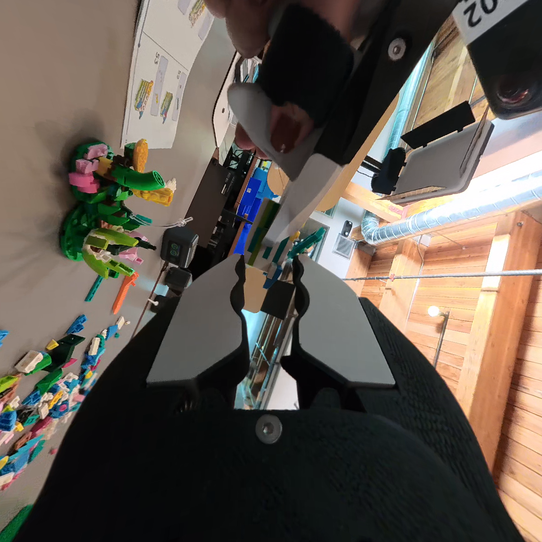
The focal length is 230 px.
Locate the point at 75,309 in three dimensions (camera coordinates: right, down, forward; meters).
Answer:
(-0.222, 0.043, 0.257)

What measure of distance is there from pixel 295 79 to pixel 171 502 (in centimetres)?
12.0

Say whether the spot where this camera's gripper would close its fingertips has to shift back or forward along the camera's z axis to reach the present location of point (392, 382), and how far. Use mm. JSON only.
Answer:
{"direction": "back", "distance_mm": 81}

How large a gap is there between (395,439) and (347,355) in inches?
0.95

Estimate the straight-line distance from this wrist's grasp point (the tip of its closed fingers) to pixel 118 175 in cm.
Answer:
15.3

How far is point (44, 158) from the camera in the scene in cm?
15.3

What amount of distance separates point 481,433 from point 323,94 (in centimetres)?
282.1

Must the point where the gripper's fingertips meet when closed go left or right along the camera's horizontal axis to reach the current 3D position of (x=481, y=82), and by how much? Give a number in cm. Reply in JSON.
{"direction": "right", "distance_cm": 11.7}

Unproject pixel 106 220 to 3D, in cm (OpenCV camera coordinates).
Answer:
(-14.6, -4.5, 20.2)

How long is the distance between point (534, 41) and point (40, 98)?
255mm

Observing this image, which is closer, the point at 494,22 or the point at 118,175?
the point at 494,22

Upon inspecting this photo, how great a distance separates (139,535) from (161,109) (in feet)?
1.128

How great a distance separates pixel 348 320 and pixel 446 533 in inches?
2.05

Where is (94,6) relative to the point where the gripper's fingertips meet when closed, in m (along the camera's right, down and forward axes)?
(-0.112, -0.161, 0.001)

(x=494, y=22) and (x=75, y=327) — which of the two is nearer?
(x=494, y=22)

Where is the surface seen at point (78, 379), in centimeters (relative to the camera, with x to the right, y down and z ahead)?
(-28.2, 15.8, 33.3)

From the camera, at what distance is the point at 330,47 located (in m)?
0.076

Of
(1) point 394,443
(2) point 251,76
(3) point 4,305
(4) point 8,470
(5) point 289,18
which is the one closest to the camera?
(1) point 394,443

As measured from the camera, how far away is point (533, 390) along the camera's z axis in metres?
1.820

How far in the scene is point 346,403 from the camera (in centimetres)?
6.5

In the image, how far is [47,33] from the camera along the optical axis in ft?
0.413

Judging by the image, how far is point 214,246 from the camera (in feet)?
6.621

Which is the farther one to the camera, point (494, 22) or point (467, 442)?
point (494, 22)

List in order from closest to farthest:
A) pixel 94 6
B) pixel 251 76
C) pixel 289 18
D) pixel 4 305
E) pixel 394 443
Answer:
pixel 394 443 → pixel 289 18 → pixel 94 6 → pixel 4 305 → pixel 251 76

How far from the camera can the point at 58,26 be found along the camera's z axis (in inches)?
5.11

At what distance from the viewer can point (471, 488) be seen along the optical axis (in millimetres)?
44

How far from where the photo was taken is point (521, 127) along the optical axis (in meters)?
1.893
